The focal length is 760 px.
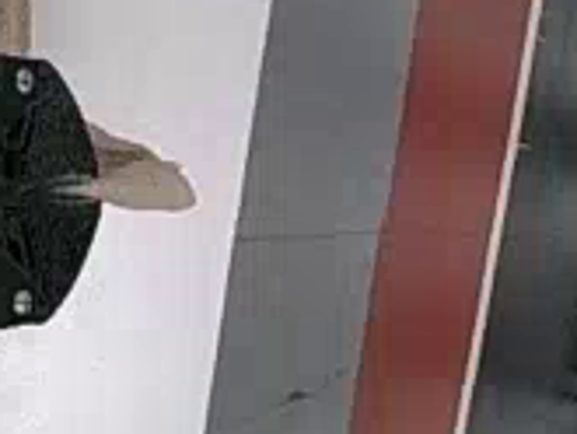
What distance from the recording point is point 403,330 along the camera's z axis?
2.38 m

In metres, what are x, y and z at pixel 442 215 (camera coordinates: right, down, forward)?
(0.503, -0.006, 2.440)

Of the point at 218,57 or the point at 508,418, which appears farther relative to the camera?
the point at 508,418

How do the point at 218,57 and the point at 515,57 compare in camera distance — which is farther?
the point at 515,57

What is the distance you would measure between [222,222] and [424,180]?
1969 mm

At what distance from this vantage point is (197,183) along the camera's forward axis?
367 millimetres

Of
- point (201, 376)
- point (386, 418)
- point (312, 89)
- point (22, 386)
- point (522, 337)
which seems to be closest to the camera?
point (22, 386)

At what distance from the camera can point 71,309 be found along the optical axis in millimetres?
323

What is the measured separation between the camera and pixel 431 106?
223.3cm

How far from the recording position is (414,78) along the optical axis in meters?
2.12

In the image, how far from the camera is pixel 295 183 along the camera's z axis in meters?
1.76

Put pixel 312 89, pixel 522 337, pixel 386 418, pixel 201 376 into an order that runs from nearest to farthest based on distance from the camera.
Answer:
pixel 201 376 → pixel 312 89 → pixel 386 418 → pixel 522 337

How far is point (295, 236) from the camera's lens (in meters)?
1.80

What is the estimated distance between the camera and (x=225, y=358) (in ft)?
5.53

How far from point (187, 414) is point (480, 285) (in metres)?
2.56

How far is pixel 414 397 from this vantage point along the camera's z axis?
8.344 ft

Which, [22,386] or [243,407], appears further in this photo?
[243,407]

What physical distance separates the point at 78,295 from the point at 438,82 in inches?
80.48

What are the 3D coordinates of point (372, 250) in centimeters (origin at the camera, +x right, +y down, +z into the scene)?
(23.8, 9.1, 211.1)

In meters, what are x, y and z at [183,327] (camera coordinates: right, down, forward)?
(-0.050, 0.053, 0.377)

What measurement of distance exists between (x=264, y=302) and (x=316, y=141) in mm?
395

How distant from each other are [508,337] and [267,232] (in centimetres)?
187.8

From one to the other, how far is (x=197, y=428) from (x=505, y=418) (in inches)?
129.02
